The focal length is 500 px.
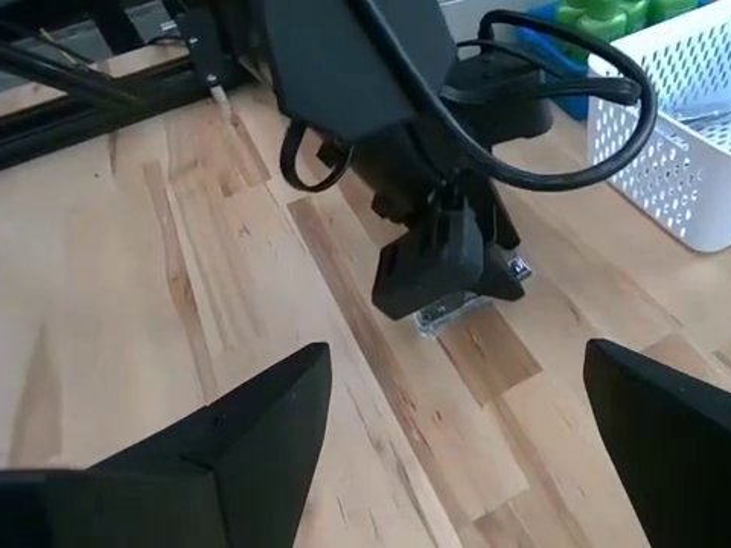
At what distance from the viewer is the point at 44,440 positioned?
12.46 inches

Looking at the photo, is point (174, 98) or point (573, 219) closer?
point (573, 219)

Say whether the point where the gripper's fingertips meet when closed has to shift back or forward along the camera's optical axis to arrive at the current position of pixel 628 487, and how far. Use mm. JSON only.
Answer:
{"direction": "back", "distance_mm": 22}

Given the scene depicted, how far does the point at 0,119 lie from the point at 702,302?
2.198 ft

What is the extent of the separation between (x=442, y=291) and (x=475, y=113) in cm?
9.0

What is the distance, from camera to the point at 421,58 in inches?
6.53

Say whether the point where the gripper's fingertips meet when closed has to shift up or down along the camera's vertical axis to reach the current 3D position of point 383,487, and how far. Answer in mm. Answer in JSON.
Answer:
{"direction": "down", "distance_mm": 92}

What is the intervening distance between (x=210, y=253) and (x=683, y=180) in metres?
0.33

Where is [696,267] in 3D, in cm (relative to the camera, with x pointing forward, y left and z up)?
(30.0, -21.6, 0.4)

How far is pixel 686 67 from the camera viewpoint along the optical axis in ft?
1.20

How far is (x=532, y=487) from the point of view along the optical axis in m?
0.24

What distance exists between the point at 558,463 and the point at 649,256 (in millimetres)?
158

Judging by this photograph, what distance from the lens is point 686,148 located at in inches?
10.53

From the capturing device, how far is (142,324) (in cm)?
36.1

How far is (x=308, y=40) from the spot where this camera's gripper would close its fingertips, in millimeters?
111

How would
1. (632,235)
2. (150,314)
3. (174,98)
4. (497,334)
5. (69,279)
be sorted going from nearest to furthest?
(497,334)
(632,235)
(150,314)
(69,279)
(174,98)

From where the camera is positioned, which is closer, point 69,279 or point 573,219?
point 573,219

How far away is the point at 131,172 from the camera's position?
0.48 metres

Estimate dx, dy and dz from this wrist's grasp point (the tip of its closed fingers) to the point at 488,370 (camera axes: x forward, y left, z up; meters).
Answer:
(0.178, -0.050, -0.038)

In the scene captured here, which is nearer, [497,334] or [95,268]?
[497,334]

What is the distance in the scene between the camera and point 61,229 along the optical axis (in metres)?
0.45

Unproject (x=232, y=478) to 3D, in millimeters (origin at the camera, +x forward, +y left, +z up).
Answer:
(63, 16, -25)

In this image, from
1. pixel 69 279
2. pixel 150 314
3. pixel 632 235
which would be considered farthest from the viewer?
pixel 69 279

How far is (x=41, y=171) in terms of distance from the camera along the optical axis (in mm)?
516

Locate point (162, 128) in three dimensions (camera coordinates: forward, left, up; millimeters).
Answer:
(529, 207, 149)

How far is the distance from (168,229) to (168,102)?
0.19m

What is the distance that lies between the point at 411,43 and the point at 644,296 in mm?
227
